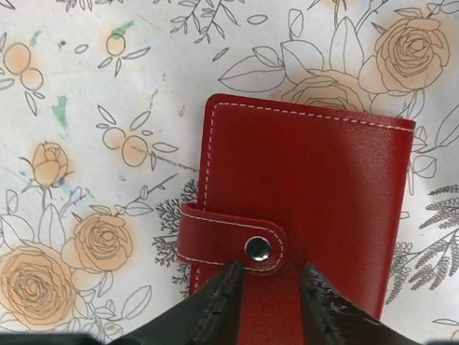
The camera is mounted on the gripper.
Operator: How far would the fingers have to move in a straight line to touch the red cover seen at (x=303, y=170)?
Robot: 39 millimetres
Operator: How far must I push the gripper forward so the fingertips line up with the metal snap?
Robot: 6 millimetres
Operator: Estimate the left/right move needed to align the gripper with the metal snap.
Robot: 4 millimetres left
